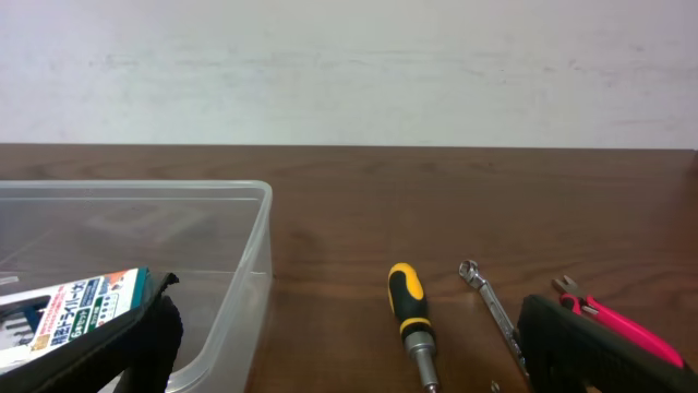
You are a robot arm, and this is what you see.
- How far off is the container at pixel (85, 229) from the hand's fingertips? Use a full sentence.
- The container at pixel (85, 229) sits 31.9 centimetres from the gripper's fingertips.
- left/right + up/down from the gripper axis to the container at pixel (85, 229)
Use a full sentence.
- The sideways and vertical offset from the gripper's axis to the container at pixel (85, 229) is 23.4 centimetres left and 8.7 centimetres down.
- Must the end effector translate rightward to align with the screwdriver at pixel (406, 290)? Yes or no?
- Yes
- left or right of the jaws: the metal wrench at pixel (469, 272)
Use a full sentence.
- From the hand's current position, the metal wrench at pixel (469, 272) is to the right.
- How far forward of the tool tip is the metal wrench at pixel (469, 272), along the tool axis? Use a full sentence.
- The metal wrench at pixel (469, 272) lies ahead of the gripper tips, along the gripper axis, by 20.7 centimetres.
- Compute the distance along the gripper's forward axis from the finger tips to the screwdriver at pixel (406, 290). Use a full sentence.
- The remaining forward travel before the fingers are even with the screwdriver at pixel (406, 290) is 15.9 centimetres.
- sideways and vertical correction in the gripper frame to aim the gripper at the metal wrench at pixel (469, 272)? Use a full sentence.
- The in-plane displacement from the gripper axis to the metal wrench at pixel (469, 272) amounts to 11.7 centimetres right and 13.7 centimetres down.
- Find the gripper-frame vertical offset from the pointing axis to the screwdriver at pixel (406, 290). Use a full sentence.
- For the arm to point straight at the screwdriver at pixel (406, 290), its up/down shift in the gripper's own frame is 12.0 centimetres down.
